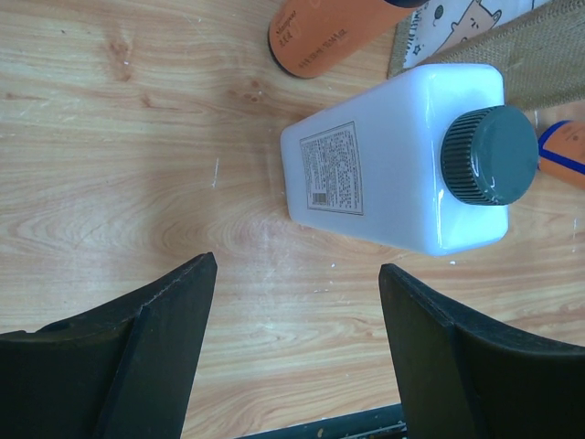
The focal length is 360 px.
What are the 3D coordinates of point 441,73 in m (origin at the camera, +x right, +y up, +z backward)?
(0.053, 0.055, -0.130)

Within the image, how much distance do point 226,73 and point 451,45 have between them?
0.169 metres

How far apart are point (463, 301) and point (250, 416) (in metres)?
0.235

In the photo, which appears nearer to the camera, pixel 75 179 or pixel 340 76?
pixel 75 179

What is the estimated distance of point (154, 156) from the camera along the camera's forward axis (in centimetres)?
24.6

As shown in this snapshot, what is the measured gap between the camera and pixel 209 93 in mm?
256

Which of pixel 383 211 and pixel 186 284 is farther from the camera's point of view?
pixel 383 211

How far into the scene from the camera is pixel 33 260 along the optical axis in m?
0.225

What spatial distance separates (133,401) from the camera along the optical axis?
79 mm

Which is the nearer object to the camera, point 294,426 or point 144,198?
point 144,198

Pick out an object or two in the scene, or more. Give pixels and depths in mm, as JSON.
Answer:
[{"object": "white bottle", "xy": [393, 174], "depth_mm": 150}]

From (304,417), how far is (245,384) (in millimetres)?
66

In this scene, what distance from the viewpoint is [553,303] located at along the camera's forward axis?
418 mm

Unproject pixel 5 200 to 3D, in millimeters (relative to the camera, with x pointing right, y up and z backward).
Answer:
(-180, 14, -217)

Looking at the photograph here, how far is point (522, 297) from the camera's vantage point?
0.397 meters

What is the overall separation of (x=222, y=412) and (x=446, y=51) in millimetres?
327

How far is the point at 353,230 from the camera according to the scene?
19.3 cm

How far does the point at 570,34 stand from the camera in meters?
0.232
